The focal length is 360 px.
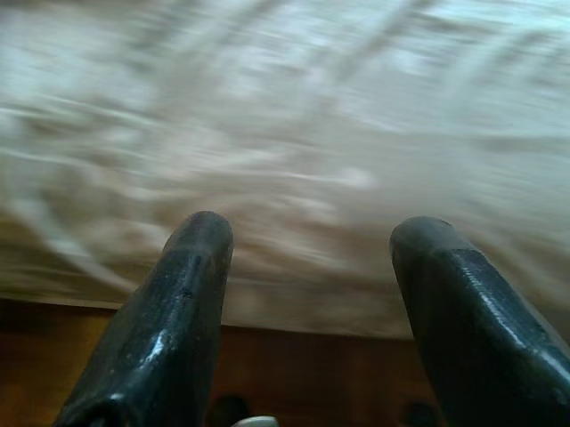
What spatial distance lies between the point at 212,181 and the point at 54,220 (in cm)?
13.1

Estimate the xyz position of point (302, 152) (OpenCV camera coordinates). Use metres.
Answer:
(0.016, -0.057, 0.341)

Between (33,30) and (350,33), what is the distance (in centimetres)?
31.3

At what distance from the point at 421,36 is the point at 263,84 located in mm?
207

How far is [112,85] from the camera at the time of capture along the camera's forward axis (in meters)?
0.324

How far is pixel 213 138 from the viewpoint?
1.080ft

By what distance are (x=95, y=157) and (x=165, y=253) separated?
0.270 m

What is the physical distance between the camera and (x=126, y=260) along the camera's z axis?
311mm

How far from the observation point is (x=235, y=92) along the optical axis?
350 millimetres

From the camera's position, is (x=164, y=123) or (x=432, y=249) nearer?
(x=432, y=249)

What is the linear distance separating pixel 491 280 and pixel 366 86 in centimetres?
34.9

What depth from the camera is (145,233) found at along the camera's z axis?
30.9 cm

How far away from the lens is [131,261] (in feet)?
1.023

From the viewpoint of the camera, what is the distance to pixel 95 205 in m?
0.301

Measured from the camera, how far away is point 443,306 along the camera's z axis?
0.236 feet

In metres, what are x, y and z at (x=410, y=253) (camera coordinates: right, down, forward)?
(0.031, 0.010, 0.090)

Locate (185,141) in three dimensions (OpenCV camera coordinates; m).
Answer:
(-0.089, -0.064, 0.323)

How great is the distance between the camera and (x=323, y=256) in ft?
1.081

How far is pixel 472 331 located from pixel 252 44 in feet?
1.226

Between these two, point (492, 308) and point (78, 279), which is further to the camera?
point (78, 279)

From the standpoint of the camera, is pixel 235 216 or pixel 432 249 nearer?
pixel 432 249
